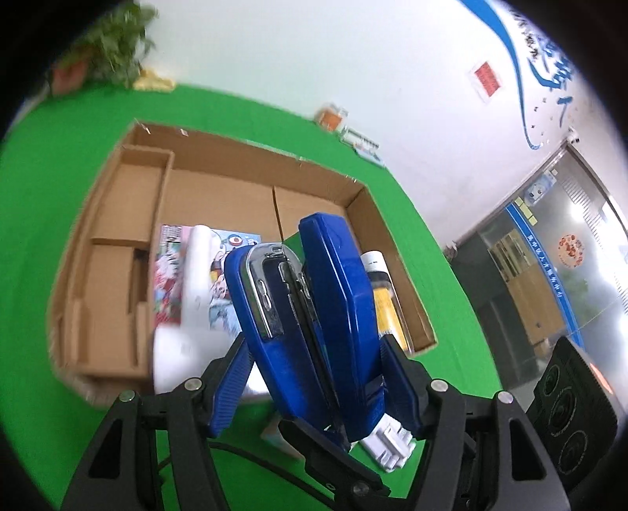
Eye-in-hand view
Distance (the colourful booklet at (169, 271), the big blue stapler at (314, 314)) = 17.6 centimetres.
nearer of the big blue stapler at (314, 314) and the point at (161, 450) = The big blue stapler at (314, 314).
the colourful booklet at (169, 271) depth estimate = 21.1 centimetres.
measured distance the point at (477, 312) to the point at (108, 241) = 284.1 centimetres.
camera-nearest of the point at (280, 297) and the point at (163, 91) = The point at (280, 297).
